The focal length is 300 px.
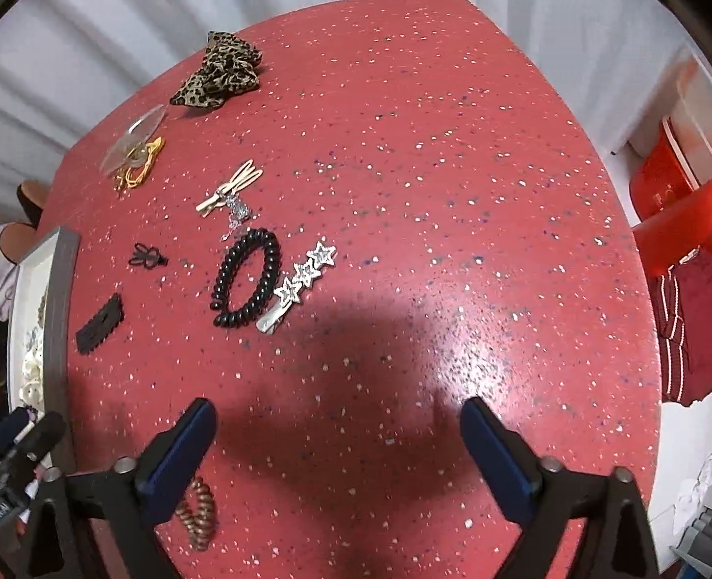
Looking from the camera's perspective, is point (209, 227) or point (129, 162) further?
point (129, 162)

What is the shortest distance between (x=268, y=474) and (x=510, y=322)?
16.1 cm

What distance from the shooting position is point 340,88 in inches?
8.11

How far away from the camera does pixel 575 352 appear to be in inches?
5.33

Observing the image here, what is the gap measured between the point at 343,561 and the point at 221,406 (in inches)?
4.87

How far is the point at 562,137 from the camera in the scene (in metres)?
0.17

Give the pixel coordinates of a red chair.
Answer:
[688, 217]

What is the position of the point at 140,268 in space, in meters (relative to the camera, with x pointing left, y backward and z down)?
(0.174, -0.201, -0.021)

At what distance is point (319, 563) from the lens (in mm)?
127

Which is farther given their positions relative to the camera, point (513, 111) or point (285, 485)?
point (513, 111)

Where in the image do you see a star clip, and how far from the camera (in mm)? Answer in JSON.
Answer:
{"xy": [304, 279], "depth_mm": 169}

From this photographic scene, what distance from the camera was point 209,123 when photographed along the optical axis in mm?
227

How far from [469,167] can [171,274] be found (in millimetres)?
217

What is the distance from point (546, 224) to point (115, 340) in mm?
328

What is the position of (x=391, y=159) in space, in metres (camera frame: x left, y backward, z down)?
(-0.023, -0.181, -0.084)

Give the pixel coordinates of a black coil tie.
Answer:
(247, 279)

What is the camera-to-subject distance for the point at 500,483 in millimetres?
70

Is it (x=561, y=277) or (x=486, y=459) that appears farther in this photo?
(x=561, y=277)

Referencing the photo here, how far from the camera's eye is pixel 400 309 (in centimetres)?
15.8

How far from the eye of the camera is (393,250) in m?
0.17
